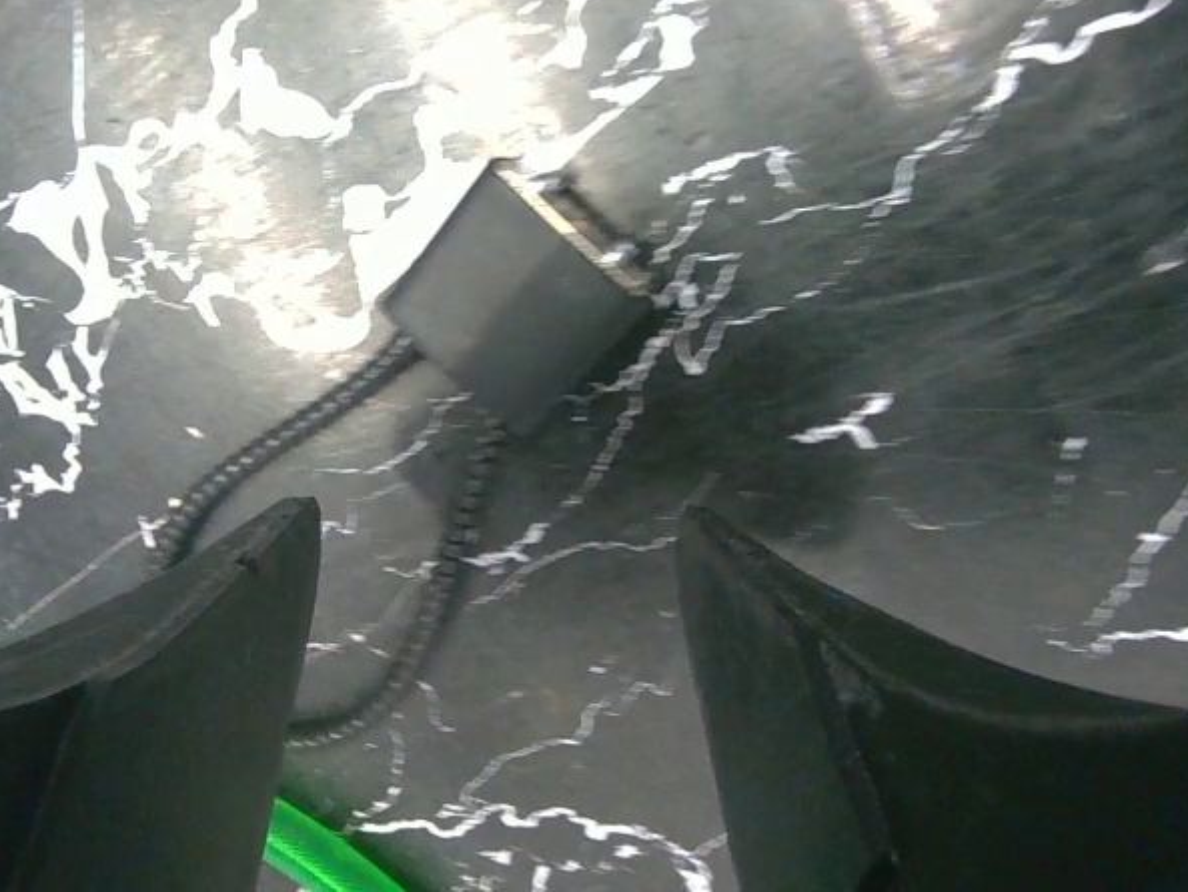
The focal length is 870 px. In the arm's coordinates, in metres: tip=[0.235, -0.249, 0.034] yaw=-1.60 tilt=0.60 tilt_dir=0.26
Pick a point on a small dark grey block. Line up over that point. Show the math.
Small dark grey block: pixel (525, 321)
Going straight down, the gripper lands at: (511, 485)
Offset right in the picture ≈ 0.005 m
Offset up in the picture ≈ 0.035 m
Picture right, in the arm's axes = (cos(yaw), sin(yaw)) = (cos(-1.60), sin(-1.60)) = (-0.029, -1.000)
Picture up, in the arm's axes = (-sin(yaw), cos(yaw)) = (1.000, -0.029)
Move = offset right × picture right + offset up × picture up = 0.005 × (-0.029, -1.000) + 0.035 × (1.000, -0.029) = (0.035, -0.006) m
Target = tip + move = (0.235, -0.249) + (0.035, -0.006) = (0.270, -0.255) m
Length of the move = √(0.035² + (-0.006)²) = 0.036 m
Lined up before moving (within 0.02 m)? 0.036 ≥ 0.02, so no
